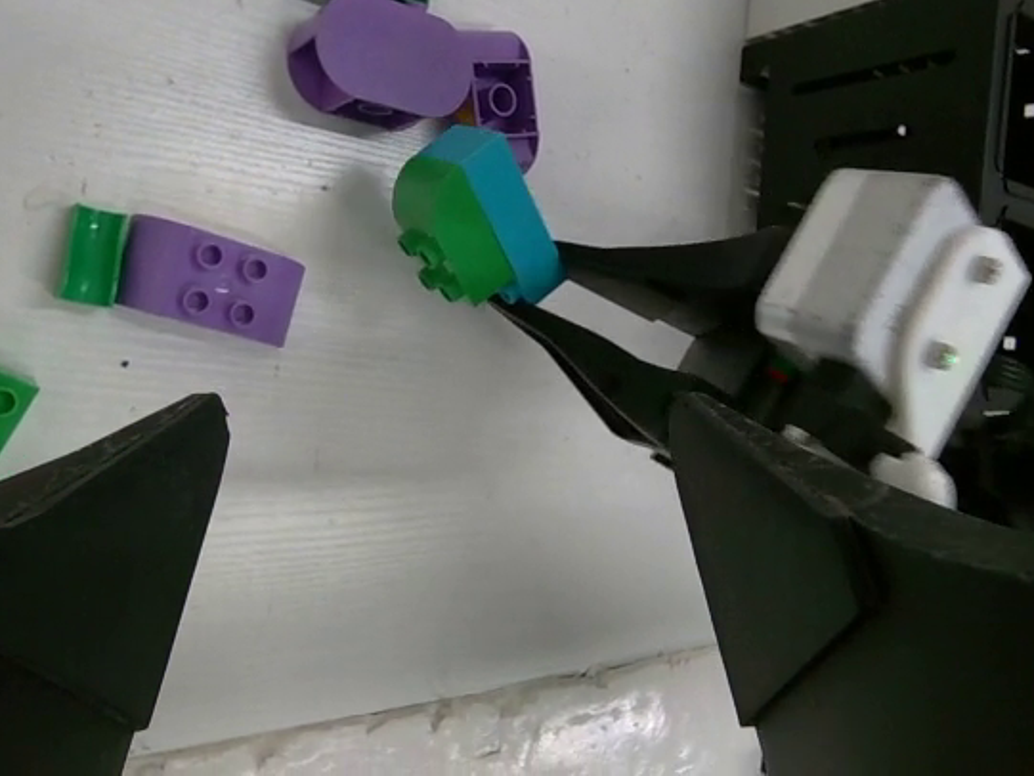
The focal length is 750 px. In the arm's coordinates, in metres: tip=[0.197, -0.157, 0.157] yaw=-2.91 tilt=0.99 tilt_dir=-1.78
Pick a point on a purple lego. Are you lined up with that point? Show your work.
Purple lego: at (188, 274)
Going straight down, the gripper lands at: (234, 364)
Offset right in the picture ≈ -0.020 m
Offset up in the picture ≈ 0.032 m
Picture right, in the arm's axes = (cos(yaw), sin(yaw)) = (cos(-2.91), sin(-2.91)) = (-0.973, -0.230)
Picture up, in the arm's axes = (-sin(yaw), cos(yaw)) = (0.230, -0.973)
Move = offset right × picture right + offset up × picture up = -0.020 × (-0.973, -0.230) + 0.032 × (0.230, -0.973) = (0.027, -0.027) m
Goal = tip + move = (0.197, -0.157) + (0.027, -0.027) = (0.224, -0.184) m
Distance to move = √(0.027² + (-0.027)²) = 0.038 m
Lined up (within 0.02 m)? 0.038 ≥ 0.02, so no
